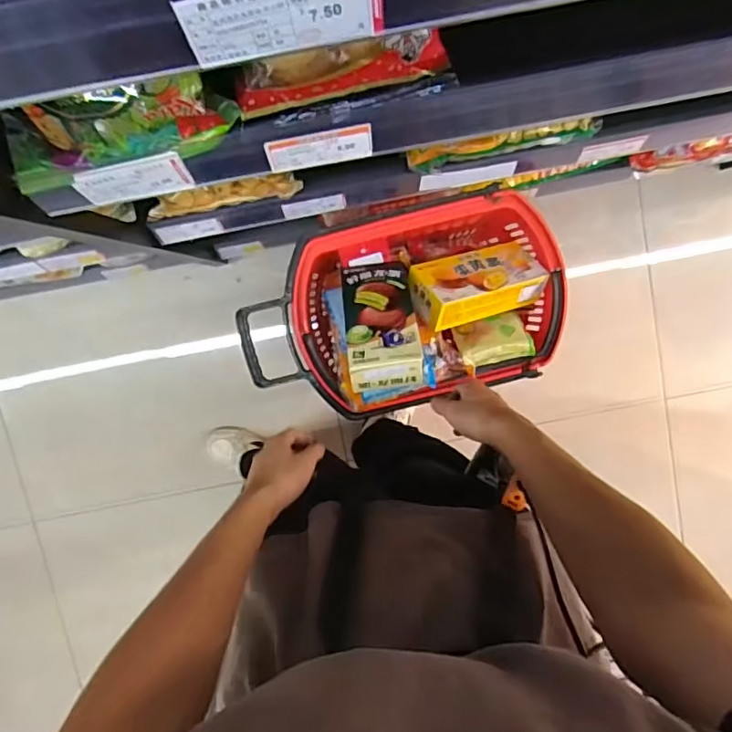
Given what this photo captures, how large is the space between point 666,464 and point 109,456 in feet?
4.601

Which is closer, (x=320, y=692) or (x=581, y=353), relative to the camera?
(x=320, y=692)

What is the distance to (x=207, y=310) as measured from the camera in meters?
1.356

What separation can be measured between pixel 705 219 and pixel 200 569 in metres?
1.430

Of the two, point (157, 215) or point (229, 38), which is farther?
point (157, 215)

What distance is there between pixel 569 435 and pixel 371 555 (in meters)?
1.137

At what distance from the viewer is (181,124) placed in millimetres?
464

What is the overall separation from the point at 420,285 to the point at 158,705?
2.357ft

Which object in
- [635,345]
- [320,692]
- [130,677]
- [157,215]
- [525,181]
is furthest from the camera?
[635,345]

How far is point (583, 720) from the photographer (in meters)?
0.233

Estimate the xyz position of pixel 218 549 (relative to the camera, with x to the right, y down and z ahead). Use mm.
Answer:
(-122, 152, 460)

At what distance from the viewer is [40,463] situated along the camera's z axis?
4.313 feet

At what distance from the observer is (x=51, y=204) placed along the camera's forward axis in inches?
20.54

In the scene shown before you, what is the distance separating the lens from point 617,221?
4.480ft

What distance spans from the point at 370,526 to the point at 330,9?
1.328 ft

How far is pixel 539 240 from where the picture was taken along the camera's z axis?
969mm

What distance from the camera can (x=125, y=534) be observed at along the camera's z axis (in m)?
1.442

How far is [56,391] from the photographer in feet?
4.219

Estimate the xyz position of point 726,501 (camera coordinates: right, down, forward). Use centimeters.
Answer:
(91.0, 34.2, 140.2)

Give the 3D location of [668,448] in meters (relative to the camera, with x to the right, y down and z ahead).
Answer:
(0.759, 0.207, 1.392)

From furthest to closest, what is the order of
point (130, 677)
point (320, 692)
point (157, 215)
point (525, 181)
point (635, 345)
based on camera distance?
1. point (635, 345)
2. point (525, 181)
3. point (157, 215)
4. point (130, 677)
5. point (320, 692)

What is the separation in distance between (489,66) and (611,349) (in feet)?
3.108

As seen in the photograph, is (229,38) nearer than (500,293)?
Yes
